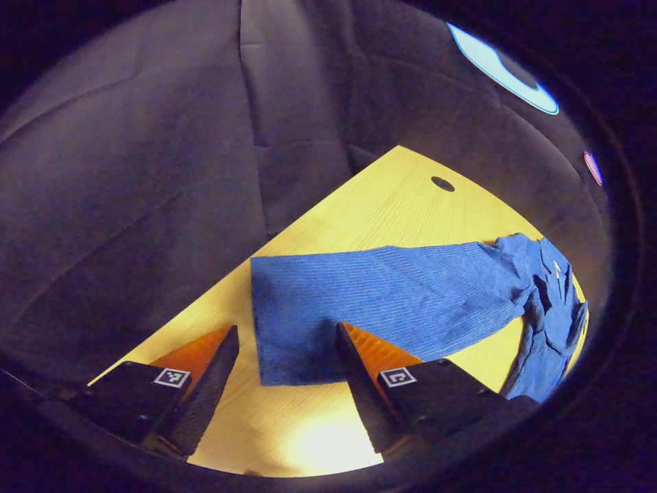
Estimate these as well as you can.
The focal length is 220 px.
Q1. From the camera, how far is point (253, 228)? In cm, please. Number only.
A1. 60.8

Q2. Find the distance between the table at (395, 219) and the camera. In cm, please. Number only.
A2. 24.5

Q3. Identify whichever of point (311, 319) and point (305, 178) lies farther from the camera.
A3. point (305, 178)

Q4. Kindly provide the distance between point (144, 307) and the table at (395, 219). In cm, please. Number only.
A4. 66.9

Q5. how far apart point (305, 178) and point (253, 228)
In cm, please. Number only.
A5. 23.4

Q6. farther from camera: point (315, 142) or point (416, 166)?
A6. point (315, 142)

